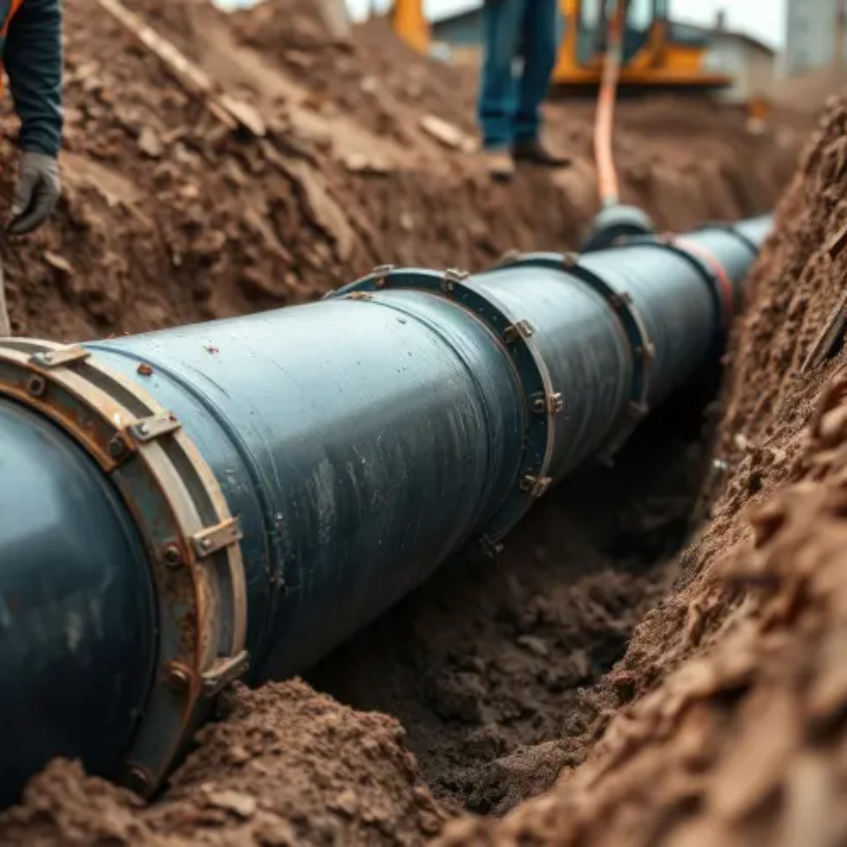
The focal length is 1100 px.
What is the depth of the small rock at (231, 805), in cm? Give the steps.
Edge pixels: (205, 791), (255, 812)
Actual size ≈ 8.2 cm
Size in the image = √((255 − 205)² + (812 − 791)²) = 54 px
Depth = focal length × actual size / size in the image = 1100 × 8.2 / 54 = 167.0 cm
